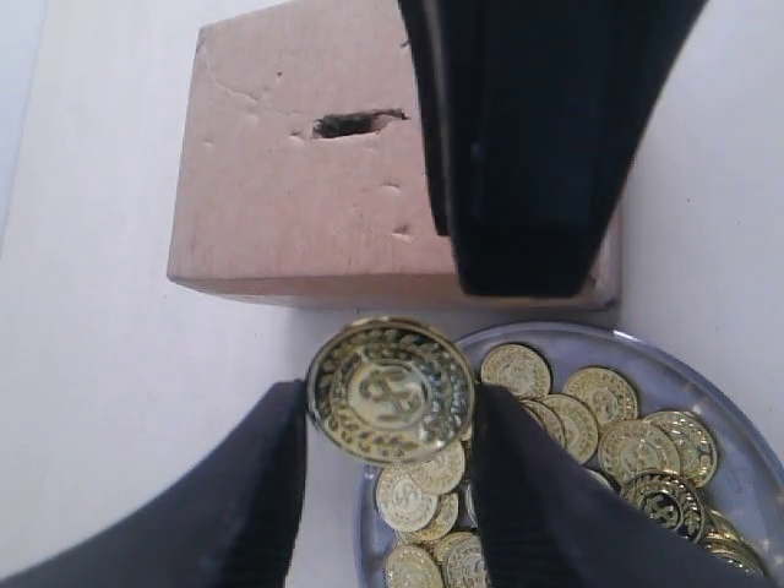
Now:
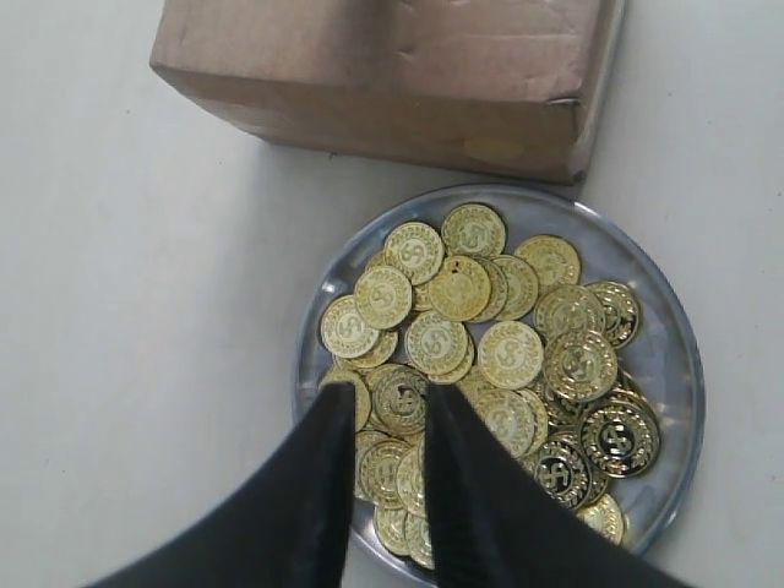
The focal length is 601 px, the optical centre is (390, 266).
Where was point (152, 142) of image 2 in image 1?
[190, 325]
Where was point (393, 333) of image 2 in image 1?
[453, 496]
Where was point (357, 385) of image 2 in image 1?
[423, 562]
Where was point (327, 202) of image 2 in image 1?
hidden
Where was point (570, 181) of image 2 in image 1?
[602, 308]
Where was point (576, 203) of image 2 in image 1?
[615, 332]
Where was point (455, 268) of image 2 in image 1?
hidden
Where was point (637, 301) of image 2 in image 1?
[708, 430]
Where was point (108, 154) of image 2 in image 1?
[151, 343]
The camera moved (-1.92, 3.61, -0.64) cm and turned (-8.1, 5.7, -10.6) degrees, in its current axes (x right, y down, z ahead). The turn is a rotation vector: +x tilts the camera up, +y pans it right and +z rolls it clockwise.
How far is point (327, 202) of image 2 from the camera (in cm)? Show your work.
Same point in image 1: hidden, so can't triangulate
Depth by eye ~ 35.8 cm
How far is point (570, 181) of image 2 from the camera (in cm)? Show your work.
Same point in image 1: (602, 308)
Lens distortion: small
With the camera's turn undone = (602, 308) rotated by (8.1, -5.7, 10.6) degrees = (533, 255)
Shift in y = 255 - 181 = 74 px
Pixels from centre = 255 - 266 = -11 px
Depth = (focal length * move down - pixels from centre * move ahead) / shift = (601 * 3.61 - (-11) * (-0.64)) / 74 = (2169.61 - 7.04) / 74 = 2162.57 / 74 = 29.2 cm
